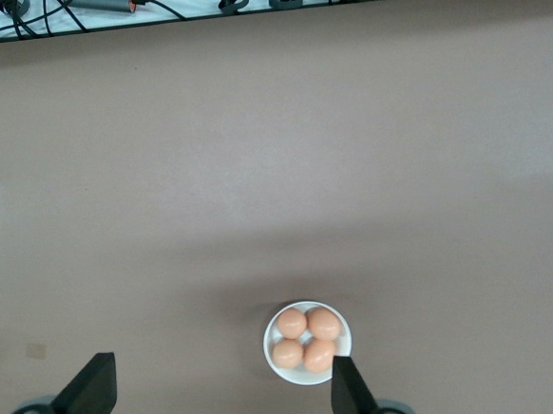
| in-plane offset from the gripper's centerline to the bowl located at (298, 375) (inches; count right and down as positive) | (+3, +7) |
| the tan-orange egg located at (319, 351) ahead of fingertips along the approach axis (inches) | 13 |
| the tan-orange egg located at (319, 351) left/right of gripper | right |
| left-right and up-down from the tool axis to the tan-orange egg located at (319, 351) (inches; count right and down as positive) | (+4, +6) |
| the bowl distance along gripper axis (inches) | 13 |
